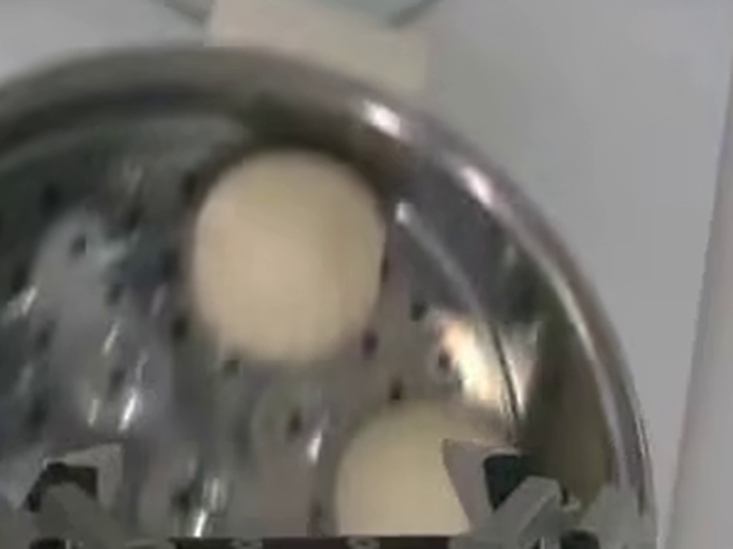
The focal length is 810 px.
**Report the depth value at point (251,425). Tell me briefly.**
Roughly 313 millimetres from the viewpoint.

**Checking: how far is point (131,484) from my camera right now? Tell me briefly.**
Roughly 296 millimetres from the viewpoint.

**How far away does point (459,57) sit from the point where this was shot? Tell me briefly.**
518 millimetres.

